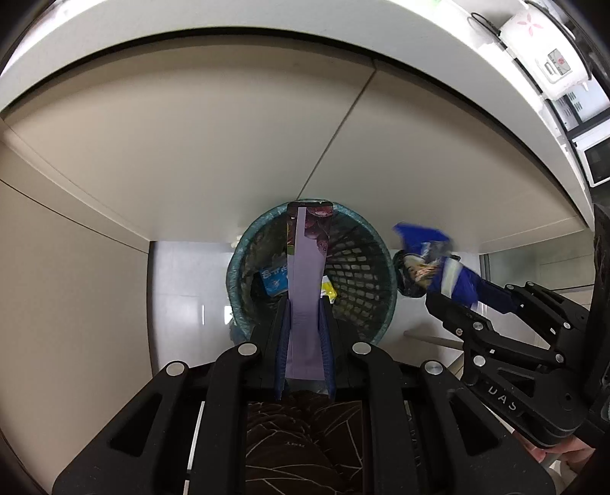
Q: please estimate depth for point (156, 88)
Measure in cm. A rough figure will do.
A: Roughly 12 centimetres from the viewpoint.
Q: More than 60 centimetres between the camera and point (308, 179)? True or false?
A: false
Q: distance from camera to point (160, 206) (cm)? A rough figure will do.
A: Its depth is about 38 centimetres.
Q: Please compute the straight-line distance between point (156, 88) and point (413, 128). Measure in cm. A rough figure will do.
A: That's roughly 23 centimetres.
